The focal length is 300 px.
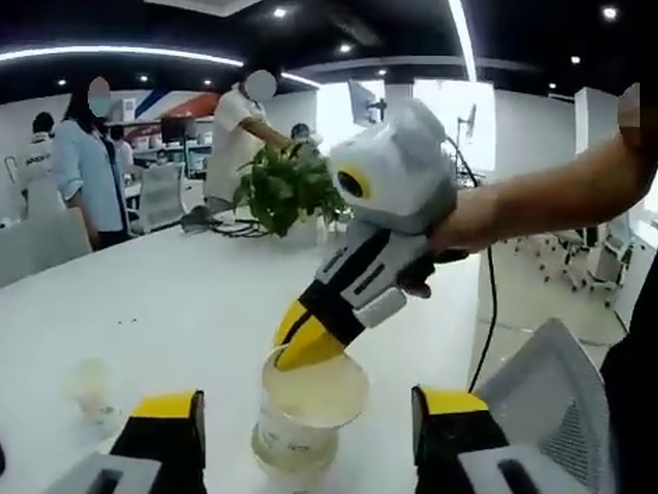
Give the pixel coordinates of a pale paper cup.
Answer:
(300,430)

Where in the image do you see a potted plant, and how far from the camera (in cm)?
[287,187], 81.6 cm

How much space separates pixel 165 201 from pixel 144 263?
1.684 m

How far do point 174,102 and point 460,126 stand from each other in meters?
5.251

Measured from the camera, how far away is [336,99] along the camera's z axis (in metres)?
5.635

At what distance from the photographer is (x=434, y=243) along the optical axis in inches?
7.82

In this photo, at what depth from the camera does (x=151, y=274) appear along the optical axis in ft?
2.347

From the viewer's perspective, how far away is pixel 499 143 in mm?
4479

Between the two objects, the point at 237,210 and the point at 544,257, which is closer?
the point at 237,210

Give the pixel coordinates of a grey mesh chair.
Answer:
(558, 408)

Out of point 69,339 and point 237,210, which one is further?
point 237,210

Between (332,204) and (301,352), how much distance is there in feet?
2.404

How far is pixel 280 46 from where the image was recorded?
406.3cm

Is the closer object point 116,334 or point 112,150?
point 116,334

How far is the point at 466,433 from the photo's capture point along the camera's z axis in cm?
6.8

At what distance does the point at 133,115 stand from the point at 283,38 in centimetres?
295.1

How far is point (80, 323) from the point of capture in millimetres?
454

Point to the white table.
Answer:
(174, 296)

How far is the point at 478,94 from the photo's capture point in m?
4.469

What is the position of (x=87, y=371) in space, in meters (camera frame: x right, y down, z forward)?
(-0.297, 0.155, 0.250)

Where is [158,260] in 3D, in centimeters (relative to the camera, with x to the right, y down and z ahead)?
(-52.9, 3.9, 81.1)
